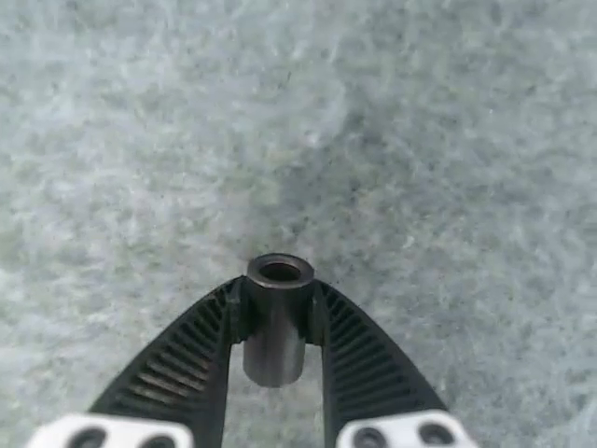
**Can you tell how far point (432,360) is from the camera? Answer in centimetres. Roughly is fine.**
14 centimetres.

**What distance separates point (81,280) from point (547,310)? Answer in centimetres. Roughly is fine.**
15 centimetres.

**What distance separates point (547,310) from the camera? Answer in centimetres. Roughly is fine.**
14 centimetres.

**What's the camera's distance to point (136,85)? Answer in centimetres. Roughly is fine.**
13 centimetres.

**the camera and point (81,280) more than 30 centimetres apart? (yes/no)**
No.

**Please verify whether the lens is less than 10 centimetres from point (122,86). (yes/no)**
No.

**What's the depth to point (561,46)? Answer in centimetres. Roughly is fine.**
13 centimetres.

